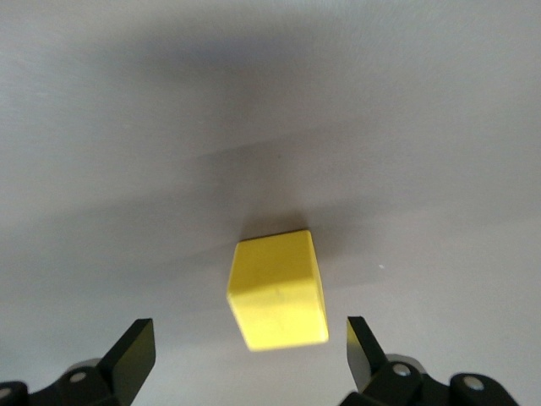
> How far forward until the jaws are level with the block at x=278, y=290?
Approximately 0.014 meters
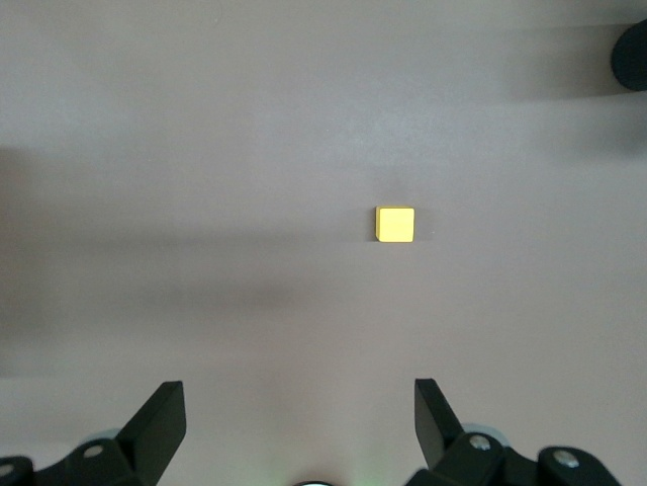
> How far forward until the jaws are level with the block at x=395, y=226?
Approximately 0.420 meters
